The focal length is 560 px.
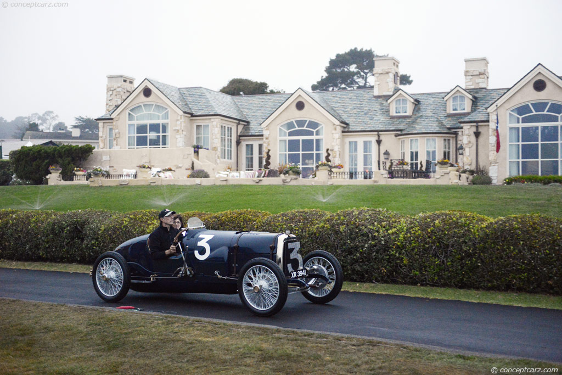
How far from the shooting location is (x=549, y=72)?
2994 cm

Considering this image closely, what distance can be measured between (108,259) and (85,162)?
2852 cm

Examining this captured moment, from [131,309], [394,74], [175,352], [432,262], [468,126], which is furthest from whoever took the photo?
[394,74]

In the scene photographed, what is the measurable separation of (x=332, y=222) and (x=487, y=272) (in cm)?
303

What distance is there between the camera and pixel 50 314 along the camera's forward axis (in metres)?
7.96

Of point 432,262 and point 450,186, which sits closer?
point 432,262

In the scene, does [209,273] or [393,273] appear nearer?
[209,273]

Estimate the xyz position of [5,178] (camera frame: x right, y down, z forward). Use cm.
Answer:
(-1830, -62, 3725)

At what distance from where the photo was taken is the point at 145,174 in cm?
3122

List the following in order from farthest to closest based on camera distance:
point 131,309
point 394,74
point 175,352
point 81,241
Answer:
point 394,74 > point 81,241 > point 131,309 > point 175,352

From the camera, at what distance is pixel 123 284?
9.11 metres

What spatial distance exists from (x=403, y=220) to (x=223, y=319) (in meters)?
4.52

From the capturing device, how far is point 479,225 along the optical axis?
10.0 meters

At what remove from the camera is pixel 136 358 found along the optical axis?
19.5ft

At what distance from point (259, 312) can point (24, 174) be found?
31672mm

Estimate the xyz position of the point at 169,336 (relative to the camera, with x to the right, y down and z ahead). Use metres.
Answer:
(-1.35, 1.80, 6.77)

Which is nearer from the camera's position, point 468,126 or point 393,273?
point 393,273

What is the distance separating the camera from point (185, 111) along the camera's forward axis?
3706 cm

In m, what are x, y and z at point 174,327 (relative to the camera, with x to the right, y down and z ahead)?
(-1.37, 1.80, 7.23)

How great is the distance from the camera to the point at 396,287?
1033cm

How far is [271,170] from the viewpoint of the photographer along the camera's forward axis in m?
33.5

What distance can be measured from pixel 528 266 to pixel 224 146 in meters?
30.2

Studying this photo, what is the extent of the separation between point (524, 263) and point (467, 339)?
334 centimetres
